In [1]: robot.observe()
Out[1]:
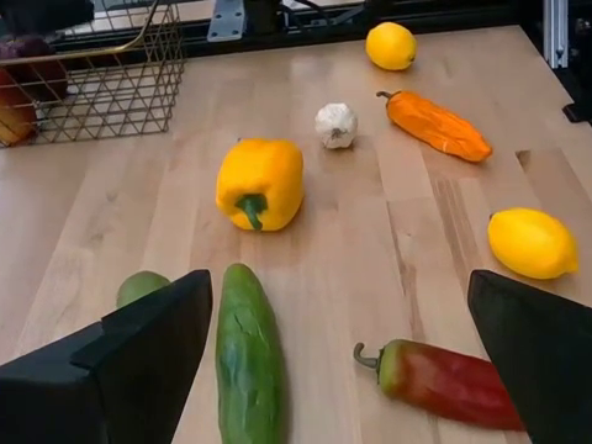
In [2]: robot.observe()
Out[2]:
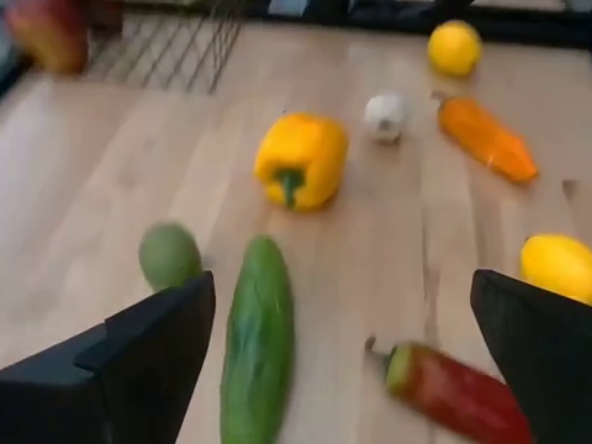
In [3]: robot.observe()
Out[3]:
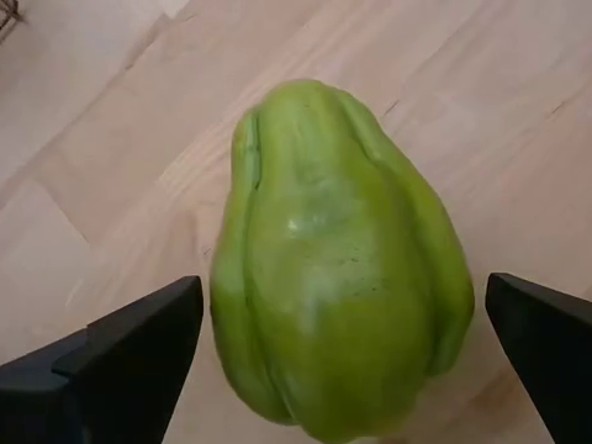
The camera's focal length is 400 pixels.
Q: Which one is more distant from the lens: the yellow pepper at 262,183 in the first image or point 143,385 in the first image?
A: yellow pepper at 262,183 in the first image
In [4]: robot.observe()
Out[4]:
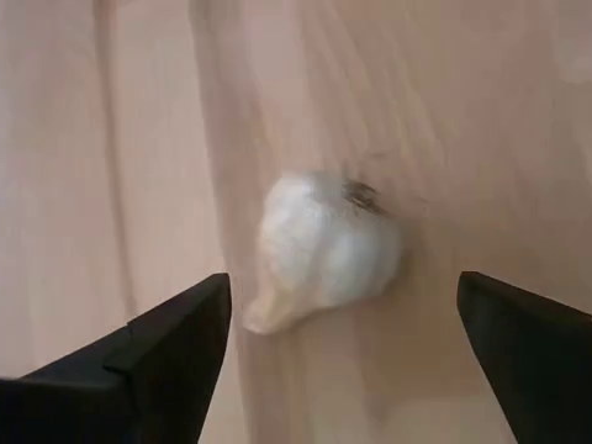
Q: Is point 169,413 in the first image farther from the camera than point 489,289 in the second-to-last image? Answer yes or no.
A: no
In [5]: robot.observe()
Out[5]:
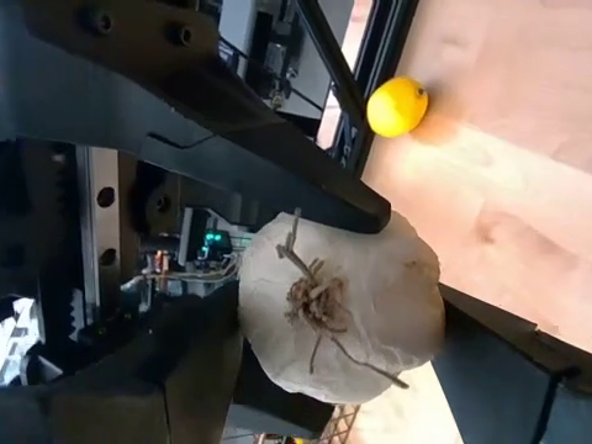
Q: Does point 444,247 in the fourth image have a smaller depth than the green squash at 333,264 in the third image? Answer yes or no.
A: no
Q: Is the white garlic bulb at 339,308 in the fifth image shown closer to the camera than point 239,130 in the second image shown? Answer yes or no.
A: yes
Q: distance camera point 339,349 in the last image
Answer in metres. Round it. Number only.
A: 0.08
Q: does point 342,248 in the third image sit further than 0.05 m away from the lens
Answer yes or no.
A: yes
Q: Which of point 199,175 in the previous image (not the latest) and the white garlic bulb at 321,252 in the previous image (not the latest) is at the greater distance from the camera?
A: point 199,175 in the previous image (not the latest)
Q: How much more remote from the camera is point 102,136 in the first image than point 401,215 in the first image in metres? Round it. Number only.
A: 0.13
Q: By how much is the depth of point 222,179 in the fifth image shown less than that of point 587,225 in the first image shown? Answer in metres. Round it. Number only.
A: 0.26
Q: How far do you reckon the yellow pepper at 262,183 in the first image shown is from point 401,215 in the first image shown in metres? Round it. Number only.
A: 0.14
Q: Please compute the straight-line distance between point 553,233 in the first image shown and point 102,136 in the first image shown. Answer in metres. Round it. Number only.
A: 0.49
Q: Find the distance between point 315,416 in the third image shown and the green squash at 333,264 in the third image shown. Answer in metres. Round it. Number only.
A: 0.03
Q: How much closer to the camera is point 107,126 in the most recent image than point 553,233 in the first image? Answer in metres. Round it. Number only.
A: 0.20
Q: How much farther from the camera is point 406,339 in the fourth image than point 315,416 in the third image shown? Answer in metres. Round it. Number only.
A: 0.06
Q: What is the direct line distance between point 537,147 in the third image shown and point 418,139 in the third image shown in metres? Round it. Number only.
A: 0.04
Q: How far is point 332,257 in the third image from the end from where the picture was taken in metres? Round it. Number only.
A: 0.09
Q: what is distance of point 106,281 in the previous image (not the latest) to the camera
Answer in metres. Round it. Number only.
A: 0.17
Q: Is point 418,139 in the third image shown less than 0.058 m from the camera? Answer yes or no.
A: no
